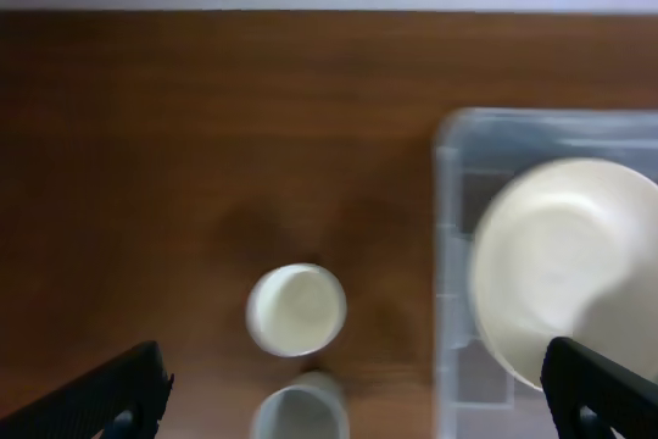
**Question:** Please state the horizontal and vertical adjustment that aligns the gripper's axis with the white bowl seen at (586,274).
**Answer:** right by 22 cm; down by 15 cm

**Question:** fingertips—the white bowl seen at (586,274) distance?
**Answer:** 37 cm

